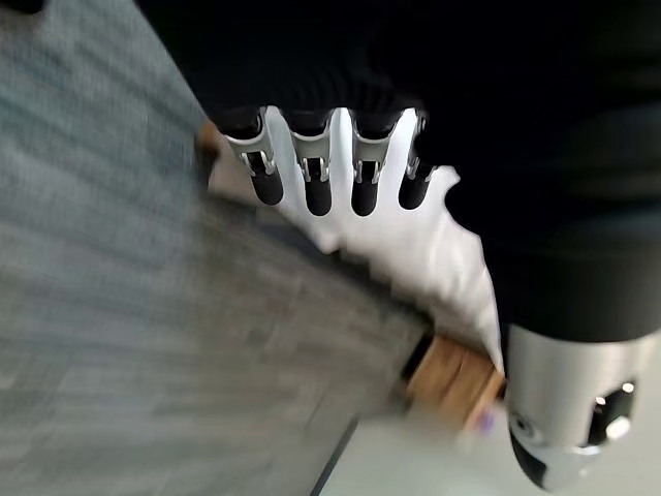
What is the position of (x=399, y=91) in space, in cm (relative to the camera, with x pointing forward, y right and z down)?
(6.8, 1.3, -3.7)

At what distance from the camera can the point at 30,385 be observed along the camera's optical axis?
504 mm

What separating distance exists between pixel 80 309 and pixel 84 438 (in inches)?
10.65

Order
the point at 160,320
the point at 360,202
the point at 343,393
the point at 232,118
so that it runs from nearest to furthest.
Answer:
the point at 232,118
the point at 360,202
the point at 160,320
the point at 343,393

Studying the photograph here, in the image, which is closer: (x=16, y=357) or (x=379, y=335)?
(x=16, y=357)

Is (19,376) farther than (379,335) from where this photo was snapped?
No

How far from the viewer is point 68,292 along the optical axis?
49.6 cm

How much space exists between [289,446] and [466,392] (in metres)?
0.738

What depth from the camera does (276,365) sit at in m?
0.920

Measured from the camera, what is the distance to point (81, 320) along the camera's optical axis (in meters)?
0.523

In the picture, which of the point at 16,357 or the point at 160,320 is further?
the point at 160,320

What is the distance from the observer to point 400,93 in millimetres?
70

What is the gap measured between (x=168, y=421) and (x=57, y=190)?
53.4 cm

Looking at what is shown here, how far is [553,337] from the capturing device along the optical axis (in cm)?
7.7

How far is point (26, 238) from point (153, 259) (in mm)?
166

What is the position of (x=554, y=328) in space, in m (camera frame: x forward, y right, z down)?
(0.076, 0.050, 0.014)

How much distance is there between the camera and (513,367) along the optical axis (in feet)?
0.309

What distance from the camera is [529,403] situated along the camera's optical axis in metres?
0.095

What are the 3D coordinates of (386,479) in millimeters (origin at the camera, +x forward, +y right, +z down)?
(1229, 183, 804)

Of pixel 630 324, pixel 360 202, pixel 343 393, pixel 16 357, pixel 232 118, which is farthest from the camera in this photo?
pixel 343 393

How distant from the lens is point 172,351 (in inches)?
26.21

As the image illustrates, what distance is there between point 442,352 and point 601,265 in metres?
1.498
